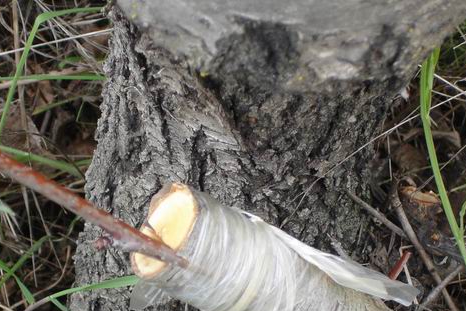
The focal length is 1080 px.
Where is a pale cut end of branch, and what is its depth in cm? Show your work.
Position in the image: (167, 225)
Edge pixels: (142, 277), (185, 186)
Apparent size = √((185 − 142)² + (277 − 186)²) = 101 px
Physical size ≈ 3.3 cm
Depth = focal length × physical size ÷ apparent size = 1080 × 3.3 ÷ 101 = 35.3 cm
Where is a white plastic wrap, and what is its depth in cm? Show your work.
Position in the image: (253, 269)
Edge pixels: (141, 281), (417, 291)
Apparent size = √((417 − 141)² + (291 − 281)²) = 276 px
Physical size ≈ 9.1 cm
Depth = focal length × physical size ÷ apparent size = 1080 × 9.1 ÷ 276 = 35.6 cm
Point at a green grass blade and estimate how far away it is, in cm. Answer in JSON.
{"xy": [446, 204], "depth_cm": 43.7}
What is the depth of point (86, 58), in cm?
52.2
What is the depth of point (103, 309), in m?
0.475
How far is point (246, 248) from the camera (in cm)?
35.3
